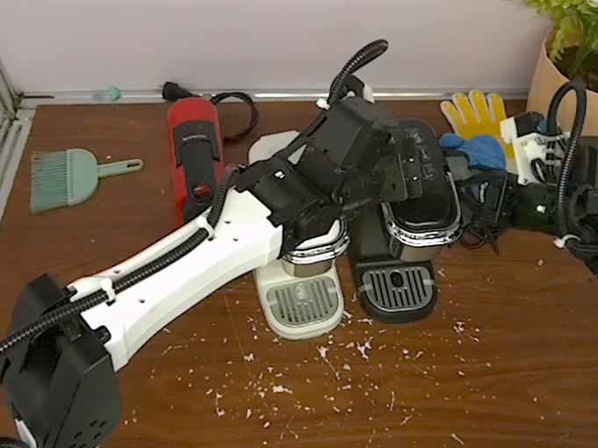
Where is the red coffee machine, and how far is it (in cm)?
(197, 135), 91.3 cm
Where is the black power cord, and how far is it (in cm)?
(169, 90), 124.2 cm
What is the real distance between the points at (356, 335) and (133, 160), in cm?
49.3
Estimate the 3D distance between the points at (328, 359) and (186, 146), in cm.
36.3
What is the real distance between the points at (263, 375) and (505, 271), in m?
0.406
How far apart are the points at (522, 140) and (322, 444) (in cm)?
46.9
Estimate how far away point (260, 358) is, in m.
0.904
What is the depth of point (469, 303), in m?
0.959
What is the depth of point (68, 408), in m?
0.452
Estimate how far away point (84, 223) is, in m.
1.077
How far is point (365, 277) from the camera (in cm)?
96.0
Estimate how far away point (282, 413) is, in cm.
85.7
